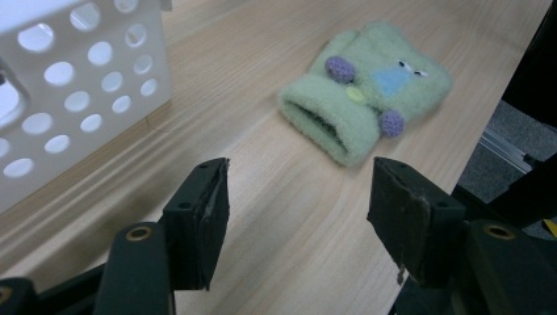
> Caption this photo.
A robot gripper reaches toward a fuzzy green knitted item with purple pom-poms, near a white perforated basket.
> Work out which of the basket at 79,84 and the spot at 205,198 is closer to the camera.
the spot at 205,198
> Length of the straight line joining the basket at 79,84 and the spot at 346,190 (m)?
0.130 m
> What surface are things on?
They are on a light wood-grain tabletop.
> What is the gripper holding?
The gripper isn't holding anything; its jaws are open and empty.
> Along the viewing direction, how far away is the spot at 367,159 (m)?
0.169 m
